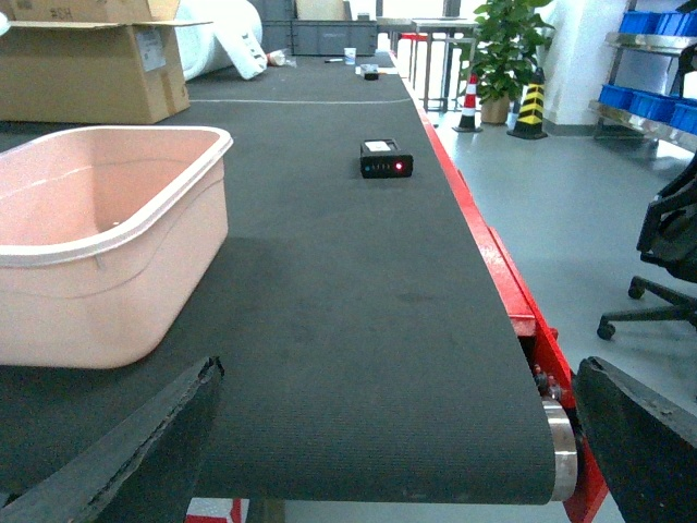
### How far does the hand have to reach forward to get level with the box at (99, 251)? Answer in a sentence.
The box at (99, 251) lies ahead of the gripper tips, along the gripper axis, by 0.194 m.

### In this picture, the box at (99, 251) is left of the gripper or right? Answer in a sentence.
Relative to my fingers, the box at (99, 251) is on my left.

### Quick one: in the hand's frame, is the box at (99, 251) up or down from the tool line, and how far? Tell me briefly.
You'd move 0.071 m down.

